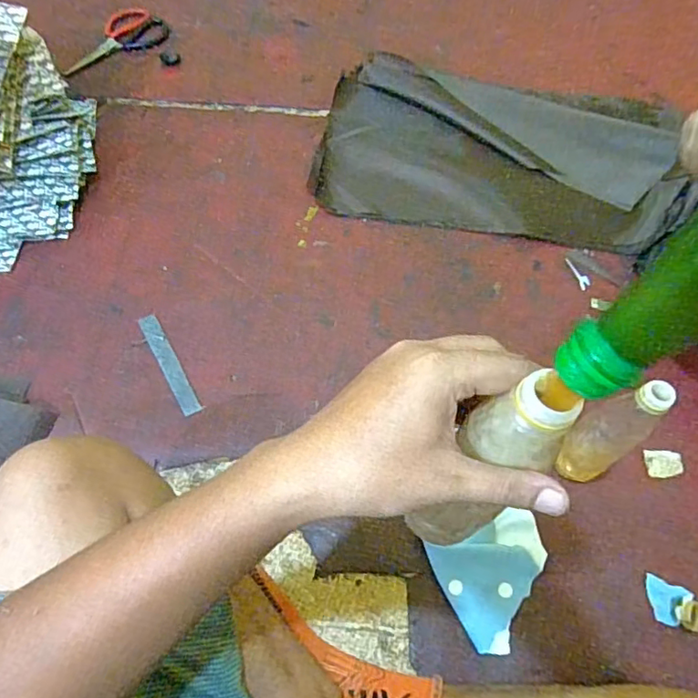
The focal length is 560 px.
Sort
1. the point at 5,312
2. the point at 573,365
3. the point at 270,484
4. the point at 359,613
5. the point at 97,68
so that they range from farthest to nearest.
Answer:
the point at 97,68
the point at 5,312
the point at 359,613
the point at 270,484
the point at 573,365

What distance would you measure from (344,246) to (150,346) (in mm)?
329

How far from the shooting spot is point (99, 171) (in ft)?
2.89

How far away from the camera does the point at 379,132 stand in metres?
0.99

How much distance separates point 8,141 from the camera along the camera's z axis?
0.76 metres

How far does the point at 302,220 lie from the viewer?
876 mm

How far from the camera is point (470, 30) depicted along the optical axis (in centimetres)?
114.6

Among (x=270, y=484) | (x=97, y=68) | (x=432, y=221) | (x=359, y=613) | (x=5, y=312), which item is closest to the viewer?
(x=270, y=484)

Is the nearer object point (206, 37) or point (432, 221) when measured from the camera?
point (432, 221)

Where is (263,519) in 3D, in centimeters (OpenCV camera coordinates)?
(-4.1, 8.1, 26.2)

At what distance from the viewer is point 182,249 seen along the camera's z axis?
0.83m

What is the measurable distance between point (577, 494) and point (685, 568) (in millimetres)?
137

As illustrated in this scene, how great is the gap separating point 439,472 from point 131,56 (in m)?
1.10

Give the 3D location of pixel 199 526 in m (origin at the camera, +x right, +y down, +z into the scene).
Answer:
(-0.073, 0.086, 0.263)

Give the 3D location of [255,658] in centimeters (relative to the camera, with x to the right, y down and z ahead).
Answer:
(-7.7, 25.4, 44.9)

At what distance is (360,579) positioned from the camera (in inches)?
24.18

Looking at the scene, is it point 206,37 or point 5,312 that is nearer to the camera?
point 5,312

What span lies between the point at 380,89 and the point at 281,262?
0.42 m

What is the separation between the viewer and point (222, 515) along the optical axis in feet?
0.86

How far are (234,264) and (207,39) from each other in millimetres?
598

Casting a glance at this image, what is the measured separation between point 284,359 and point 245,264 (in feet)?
0.57

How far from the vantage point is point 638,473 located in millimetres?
719

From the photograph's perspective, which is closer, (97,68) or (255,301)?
(255,301)
